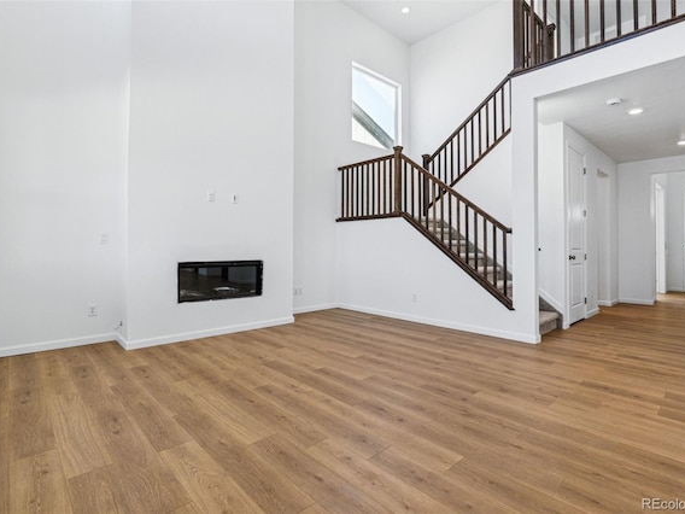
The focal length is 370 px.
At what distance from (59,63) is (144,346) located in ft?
9.68

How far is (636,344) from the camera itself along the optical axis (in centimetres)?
396

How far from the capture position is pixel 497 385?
2735mm

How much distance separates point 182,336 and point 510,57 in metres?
6.58

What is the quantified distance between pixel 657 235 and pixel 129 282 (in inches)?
404

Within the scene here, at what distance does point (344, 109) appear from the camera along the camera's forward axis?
21.1ft

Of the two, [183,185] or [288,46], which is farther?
[288,46]

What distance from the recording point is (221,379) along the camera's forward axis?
282cm

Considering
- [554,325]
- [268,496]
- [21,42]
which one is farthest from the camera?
[554,325]

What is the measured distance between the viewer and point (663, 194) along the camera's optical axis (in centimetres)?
863

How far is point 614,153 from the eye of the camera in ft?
20.4

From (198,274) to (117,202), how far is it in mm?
1155

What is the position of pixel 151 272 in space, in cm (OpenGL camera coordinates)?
(-198, -16, -381)

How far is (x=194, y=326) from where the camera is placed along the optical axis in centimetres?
411

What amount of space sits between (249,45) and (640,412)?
5120 mm

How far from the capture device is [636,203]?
6792 mm

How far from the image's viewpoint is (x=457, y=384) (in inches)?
108

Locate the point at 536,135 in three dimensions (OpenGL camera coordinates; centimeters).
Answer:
(199, 125, -390)

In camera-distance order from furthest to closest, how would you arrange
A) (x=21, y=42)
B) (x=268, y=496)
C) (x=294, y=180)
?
(x=294, y=180), (x=21, y=42), (x=268, y=496)

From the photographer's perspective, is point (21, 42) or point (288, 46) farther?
point (288, 46)

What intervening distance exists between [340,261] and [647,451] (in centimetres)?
463

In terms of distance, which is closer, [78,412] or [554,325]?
[78,412]

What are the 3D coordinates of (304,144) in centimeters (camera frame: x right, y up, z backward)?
(-60, 177, -583)
